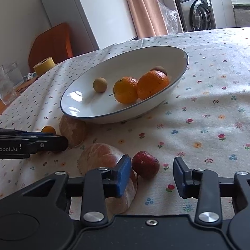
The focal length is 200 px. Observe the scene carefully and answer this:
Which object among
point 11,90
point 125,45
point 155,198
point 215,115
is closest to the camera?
point 155,198

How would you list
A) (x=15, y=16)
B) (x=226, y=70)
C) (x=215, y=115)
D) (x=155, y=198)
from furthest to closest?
(x=15, y=16) → (x=226, y=70) → (x=215, y=115) → (x=155, y=198)

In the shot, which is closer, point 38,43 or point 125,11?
point 125,11

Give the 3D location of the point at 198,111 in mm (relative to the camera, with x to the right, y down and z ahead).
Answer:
(87, -16, 222)

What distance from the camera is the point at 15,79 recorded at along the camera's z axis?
2.538 feet

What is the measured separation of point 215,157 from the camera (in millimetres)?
166

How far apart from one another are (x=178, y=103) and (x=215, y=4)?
2.239 metres

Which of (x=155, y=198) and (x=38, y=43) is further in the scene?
(x=38, y=43)

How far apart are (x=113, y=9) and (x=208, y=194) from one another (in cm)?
130.5

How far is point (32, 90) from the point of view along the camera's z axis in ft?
1.840

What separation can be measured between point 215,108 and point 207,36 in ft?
0.969

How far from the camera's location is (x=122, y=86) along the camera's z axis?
0.266 metres

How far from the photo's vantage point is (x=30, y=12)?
48.51 inches

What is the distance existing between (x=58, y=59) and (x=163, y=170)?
1264 millimetres

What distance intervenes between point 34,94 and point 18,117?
11.5cm

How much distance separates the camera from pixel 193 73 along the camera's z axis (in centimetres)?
29.6

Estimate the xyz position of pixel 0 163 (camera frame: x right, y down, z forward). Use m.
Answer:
(-0.237, 0.074, 0.310)

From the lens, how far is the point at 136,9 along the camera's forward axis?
118.5 centimetres

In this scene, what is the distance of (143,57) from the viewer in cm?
35.1

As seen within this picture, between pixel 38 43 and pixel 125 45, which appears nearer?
pixel 125 45

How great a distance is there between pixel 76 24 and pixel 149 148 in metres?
1.177

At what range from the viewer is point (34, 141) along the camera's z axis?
19.7cm

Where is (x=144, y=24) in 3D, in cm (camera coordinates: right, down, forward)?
(12.2, -70.2, 124.0)
